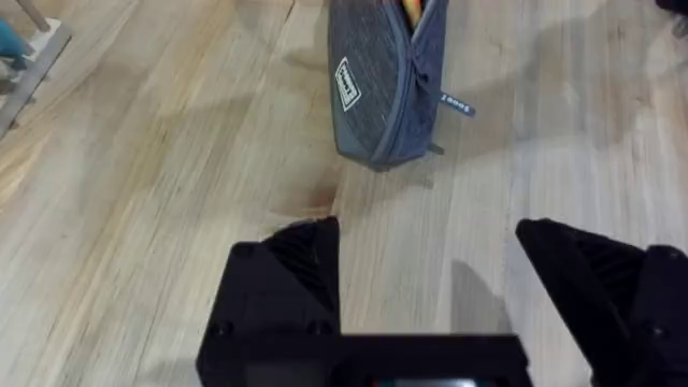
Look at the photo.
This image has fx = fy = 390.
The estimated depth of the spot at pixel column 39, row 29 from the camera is 0.327 m.
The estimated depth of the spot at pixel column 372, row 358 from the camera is 0.085 m.
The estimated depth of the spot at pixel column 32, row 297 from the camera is 0.260 m.
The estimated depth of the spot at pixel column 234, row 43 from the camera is 0.362 m.
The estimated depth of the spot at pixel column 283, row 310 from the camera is 0.105 m.
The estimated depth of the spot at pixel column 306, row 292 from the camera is 0.111 m.
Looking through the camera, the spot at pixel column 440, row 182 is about 0.323 m away.
